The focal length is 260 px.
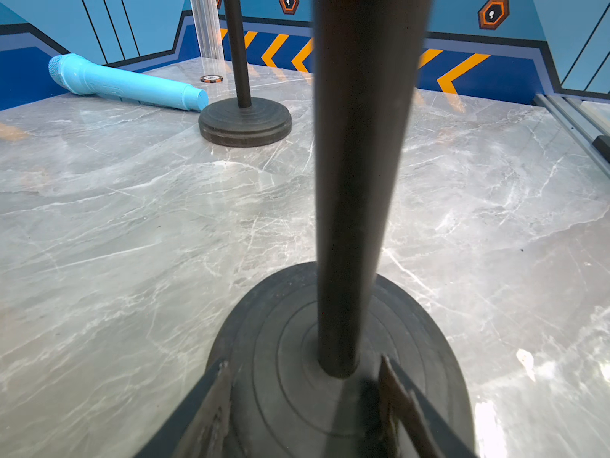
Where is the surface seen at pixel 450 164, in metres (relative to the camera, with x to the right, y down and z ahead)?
(0.157, -0.065, 0.273)

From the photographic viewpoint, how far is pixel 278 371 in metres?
0.095

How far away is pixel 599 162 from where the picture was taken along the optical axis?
286mm

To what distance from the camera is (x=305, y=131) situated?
32.1 cm

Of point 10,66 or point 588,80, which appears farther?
point 588,80

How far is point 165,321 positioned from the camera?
0.139m

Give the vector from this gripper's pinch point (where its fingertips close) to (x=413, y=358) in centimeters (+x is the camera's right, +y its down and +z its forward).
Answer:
(4.2, -0.1, 0.6)

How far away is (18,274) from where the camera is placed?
157 millimetres

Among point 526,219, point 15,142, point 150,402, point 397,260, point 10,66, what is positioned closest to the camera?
point 150,402

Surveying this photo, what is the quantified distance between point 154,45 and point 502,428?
2.462 feet

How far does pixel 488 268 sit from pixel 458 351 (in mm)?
69

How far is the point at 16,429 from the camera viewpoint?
0.343 feet

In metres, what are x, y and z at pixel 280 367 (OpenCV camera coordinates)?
(-0.009, 0.048, 0.096)

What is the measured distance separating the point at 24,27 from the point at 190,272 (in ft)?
1.585

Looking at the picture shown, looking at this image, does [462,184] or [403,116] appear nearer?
[403,116]

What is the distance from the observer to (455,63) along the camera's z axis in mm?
497

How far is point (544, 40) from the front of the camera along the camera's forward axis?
433 millimetres

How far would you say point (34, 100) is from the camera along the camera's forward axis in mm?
389

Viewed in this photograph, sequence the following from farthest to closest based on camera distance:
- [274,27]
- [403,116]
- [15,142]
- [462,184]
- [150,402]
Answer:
[274,27], [15,142], [462,184], [150,402], [403,116]

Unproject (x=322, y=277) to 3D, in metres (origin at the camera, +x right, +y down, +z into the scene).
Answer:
(0.005, 0.012, 0.067)

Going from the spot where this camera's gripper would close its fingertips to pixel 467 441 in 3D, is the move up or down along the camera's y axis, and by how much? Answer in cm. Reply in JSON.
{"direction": "down", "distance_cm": 2.4}

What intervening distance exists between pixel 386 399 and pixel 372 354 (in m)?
0.015

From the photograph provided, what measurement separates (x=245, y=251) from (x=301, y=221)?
4.9 cm

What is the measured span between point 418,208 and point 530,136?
253 millimetres

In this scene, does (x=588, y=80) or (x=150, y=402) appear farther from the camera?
(x=588, y=80)

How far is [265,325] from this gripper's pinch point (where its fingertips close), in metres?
0.025

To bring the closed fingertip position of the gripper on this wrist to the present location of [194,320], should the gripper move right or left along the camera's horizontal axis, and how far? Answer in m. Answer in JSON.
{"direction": "left", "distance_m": 0.061}
